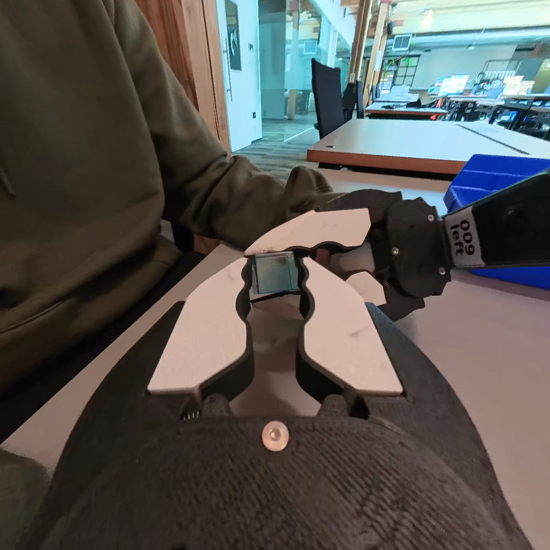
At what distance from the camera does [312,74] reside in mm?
1007

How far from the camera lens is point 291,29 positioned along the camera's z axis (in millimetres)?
4317

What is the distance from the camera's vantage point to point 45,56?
21.0cm

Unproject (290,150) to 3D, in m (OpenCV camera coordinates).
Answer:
(0.300, -2.345, 4.348)

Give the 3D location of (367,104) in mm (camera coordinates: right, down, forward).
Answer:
(1798, -3331, 4506)

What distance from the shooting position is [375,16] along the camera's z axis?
4.491 m

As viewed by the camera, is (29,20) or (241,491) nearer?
(241,491)

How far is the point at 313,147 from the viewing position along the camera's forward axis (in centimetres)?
71.2

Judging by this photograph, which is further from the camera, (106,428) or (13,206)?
(13,206)

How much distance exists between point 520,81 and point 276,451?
6625 mm

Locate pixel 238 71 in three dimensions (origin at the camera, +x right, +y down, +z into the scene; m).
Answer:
(-0.627, -3.470, 3.928)

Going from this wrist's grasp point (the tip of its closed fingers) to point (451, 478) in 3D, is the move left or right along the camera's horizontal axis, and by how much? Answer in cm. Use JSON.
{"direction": "right", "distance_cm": 3.5}

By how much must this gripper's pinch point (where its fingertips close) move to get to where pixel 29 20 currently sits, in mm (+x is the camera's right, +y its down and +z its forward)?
(-212, -212, 55)

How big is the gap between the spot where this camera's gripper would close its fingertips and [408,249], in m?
0.099

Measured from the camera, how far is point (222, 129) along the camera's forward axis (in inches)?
31.80

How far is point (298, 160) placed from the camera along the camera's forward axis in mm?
3753

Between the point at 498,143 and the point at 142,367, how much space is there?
1179 millimetres

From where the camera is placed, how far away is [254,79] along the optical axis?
4.420 m

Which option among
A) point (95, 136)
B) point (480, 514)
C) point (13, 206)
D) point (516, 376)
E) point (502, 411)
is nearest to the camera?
point (480, 514)

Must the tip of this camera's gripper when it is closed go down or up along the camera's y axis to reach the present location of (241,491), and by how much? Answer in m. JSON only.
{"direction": "down", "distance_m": 0.048}

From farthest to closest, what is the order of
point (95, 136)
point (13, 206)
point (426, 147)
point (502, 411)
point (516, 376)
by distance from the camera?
point (426, 147) > point (95, 136) > point (13, 206) > point (516, 376) > point (502, 411)

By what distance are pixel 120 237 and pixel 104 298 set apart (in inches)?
2.77

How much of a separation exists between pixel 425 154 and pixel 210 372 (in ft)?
2.586

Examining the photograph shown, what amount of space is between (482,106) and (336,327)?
5873 mm

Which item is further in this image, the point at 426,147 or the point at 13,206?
the point at 426,147

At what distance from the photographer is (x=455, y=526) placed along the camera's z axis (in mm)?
39

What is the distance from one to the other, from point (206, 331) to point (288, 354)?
135 millimetres
